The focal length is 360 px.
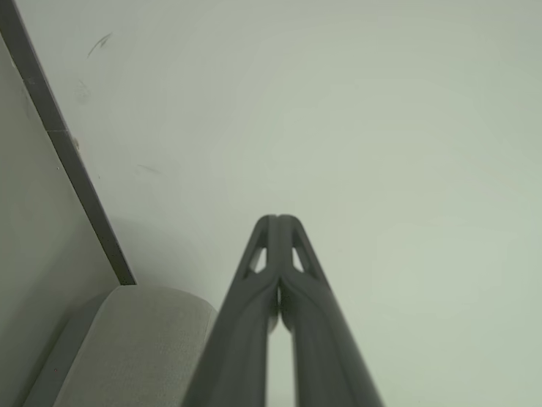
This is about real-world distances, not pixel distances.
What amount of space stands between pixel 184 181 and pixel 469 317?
19.58 inches

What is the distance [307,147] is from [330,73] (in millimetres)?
90

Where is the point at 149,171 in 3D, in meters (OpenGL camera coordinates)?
(-0.172, 0.046, -0.512)

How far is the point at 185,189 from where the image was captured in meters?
0.518

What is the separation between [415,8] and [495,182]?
22.5 cm

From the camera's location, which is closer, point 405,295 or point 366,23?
point 366,23

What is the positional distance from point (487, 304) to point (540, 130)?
28.4 cm

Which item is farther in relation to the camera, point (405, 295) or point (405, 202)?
point (405, 295)

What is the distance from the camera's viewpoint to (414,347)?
0.629 metres

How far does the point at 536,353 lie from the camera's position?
591 mm

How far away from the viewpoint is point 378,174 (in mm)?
437

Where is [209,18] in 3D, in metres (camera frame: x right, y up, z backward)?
(-0.067, 0.201, -0.383)

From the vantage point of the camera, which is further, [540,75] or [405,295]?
[405,295]

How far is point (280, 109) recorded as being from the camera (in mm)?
419

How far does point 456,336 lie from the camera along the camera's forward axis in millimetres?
592

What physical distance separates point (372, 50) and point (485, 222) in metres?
0.265

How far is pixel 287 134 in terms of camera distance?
1.417ft

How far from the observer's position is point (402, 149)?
416mm

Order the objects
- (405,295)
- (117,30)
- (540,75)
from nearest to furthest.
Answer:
(540,75), (117,30), (405,295)

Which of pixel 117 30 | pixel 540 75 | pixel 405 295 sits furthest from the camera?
pixel 405 295

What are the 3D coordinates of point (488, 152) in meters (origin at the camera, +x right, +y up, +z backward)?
(0.256, 0.059, -0.401)

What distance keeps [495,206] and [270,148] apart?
0.293m

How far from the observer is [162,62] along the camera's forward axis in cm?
41.9
